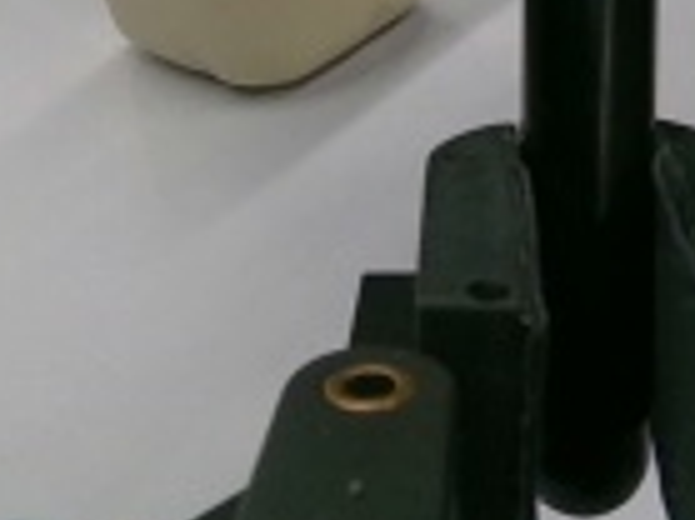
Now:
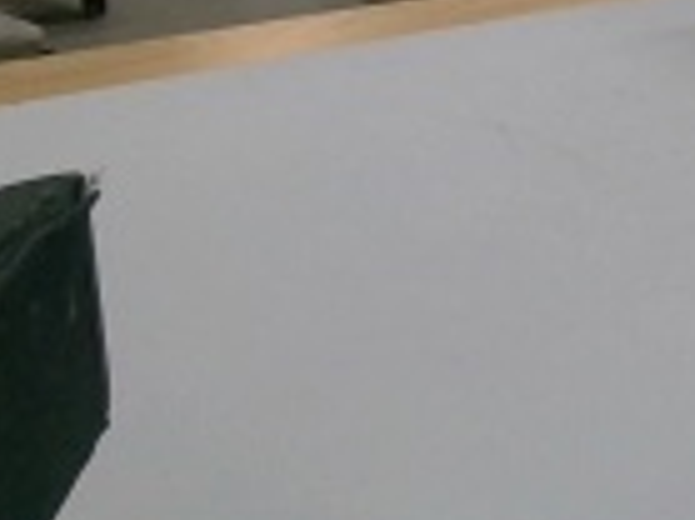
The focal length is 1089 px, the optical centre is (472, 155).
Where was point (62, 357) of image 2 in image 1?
on the gripper
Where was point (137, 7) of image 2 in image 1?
out of view
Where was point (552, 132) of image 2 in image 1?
out of view
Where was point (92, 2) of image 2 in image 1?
out of view
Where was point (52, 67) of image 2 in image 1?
out of view
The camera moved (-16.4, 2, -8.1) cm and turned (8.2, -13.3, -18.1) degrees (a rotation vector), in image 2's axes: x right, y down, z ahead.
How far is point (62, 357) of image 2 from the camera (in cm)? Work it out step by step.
In image 1: it moves with the camera, so can't triangulate
Depth by eye ≈ 8.7 cm
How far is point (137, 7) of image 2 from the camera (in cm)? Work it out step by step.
In image 1: out of view, so can't triangulate
Depth by eye ≈ 223.4 cm
